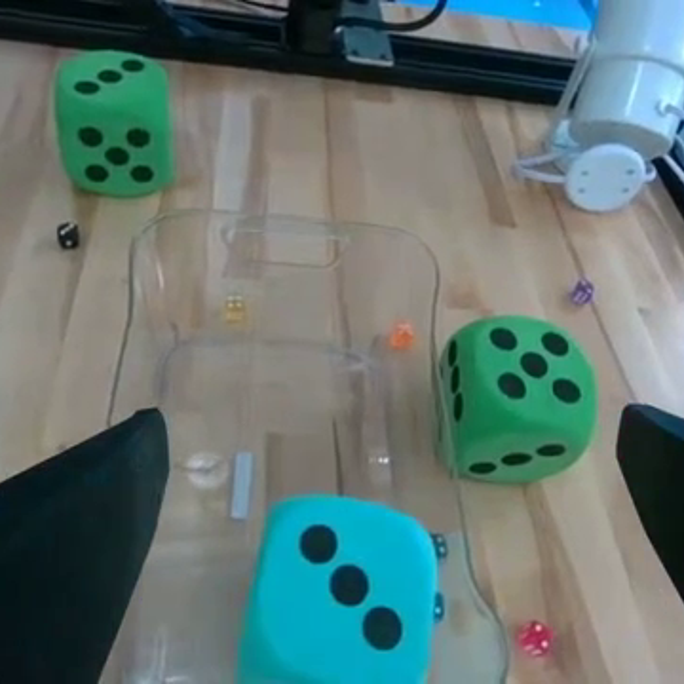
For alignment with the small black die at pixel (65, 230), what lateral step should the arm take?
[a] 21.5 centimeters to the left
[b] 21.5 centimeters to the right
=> [a]
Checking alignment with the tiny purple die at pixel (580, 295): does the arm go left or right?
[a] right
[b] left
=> [a]
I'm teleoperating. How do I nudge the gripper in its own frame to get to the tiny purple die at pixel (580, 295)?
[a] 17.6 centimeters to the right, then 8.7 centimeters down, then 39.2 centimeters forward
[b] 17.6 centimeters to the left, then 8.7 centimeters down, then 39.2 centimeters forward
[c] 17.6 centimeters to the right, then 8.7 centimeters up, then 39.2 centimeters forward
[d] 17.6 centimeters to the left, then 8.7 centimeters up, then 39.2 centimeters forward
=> [a]
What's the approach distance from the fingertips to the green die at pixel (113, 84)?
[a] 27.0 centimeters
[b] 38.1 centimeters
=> [b]
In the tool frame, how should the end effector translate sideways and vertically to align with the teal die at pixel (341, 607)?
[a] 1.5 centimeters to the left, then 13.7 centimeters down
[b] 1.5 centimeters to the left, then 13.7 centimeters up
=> [a]
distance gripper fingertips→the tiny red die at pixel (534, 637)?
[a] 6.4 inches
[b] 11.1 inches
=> [b]
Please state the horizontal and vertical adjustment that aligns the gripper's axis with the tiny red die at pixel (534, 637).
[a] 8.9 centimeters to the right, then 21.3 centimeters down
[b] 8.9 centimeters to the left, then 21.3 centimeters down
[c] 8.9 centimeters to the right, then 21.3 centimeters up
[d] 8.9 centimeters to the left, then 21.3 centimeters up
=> [a]
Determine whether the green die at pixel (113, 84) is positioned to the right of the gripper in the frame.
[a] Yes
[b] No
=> [b]
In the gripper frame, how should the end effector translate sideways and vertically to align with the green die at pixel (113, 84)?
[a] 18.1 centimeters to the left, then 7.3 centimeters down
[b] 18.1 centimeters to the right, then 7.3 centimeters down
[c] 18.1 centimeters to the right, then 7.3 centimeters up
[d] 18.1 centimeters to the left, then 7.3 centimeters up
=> [d]
